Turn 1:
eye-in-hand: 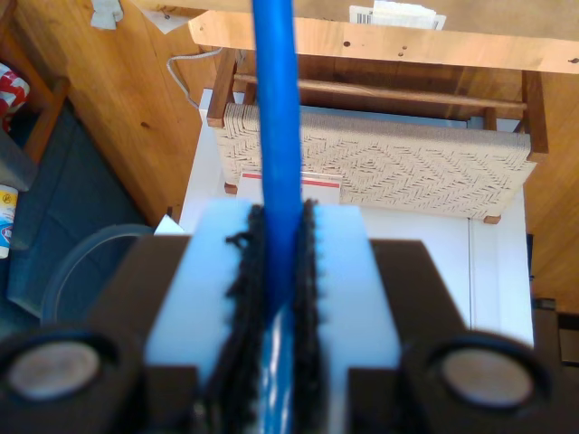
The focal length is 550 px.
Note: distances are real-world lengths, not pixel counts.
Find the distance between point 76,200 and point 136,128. Approximately 38 cm
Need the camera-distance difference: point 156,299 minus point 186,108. Approximately -195 cm
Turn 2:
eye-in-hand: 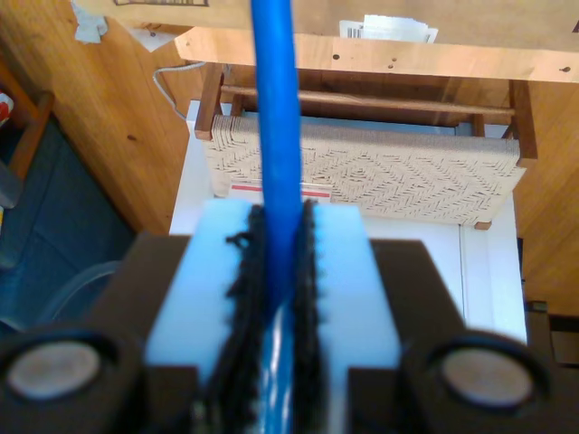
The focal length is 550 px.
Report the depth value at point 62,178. Approximately 217 cm
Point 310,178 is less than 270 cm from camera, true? Yes
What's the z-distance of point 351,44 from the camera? Approximately 59 cm
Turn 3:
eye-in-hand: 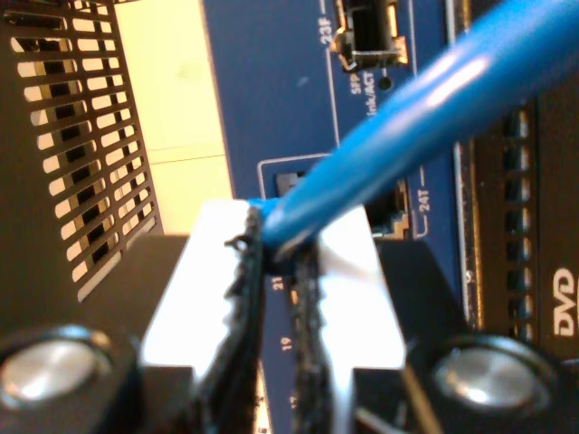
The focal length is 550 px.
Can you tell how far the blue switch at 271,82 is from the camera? Approximately 10 cm
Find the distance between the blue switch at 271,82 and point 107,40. Approximately 41 cm
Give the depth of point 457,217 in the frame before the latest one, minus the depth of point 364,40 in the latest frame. 155 cm
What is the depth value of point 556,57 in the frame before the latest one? Approximately 59 cm
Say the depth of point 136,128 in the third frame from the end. Approximately 218 cm
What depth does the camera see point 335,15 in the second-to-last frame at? Approximately 45 cm
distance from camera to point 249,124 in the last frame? Approximately 11 cm
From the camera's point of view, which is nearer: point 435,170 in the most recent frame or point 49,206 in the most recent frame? Point 435,170 in the most recent frame
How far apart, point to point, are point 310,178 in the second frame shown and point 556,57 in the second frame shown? Approximately 102 cm
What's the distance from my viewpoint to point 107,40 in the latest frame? Approximately 46 cm
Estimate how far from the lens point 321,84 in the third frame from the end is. Approximately 151 cm
